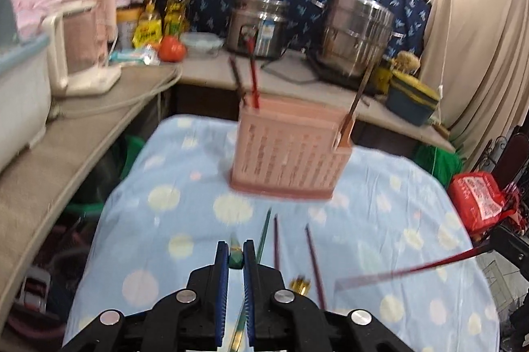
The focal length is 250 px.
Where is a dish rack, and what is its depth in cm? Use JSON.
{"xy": [292, 149], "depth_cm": 34.9}
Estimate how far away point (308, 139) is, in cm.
33.7
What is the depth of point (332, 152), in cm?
35.2
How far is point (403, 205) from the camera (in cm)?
43.0
